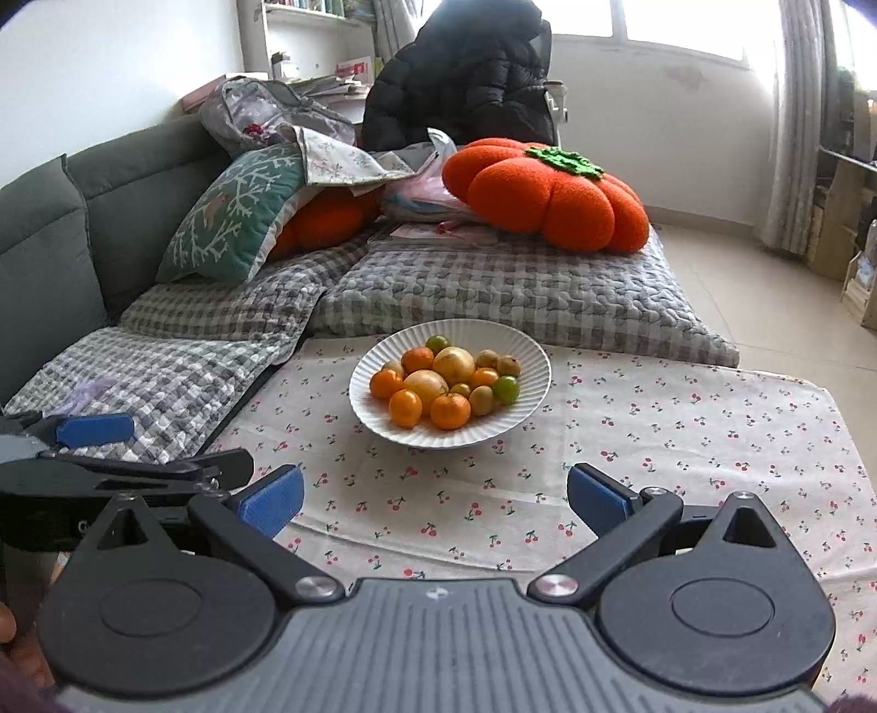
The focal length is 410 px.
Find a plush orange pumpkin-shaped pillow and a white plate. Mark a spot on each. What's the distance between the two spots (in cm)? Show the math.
Plush orange pumpkin-shaped pillow: pixel (549, 191), depth: about 53.6 cm
White plate: pixel (476, 335), depth: about 48.7 cm
Difference in the image plane: about 24.7 cm
Depth difference = 53.6 - 48.7 = 4.9 cm
Straight-line distance = sqrt(difference in the image plane^2 + depth difference^2) = sqrt(24.7^2 + 4.9^2) = 25.2 cm
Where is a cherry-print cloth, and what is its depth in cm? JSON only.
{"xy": [701, 431], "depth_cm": 36.7}
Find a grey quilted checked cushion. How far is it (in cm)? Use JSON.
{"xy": [610, 303], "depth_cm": 48.3}
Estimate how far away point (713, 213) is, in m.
1.829
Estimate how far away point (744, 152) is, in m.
1.511
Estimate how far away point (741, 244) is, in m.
1.735
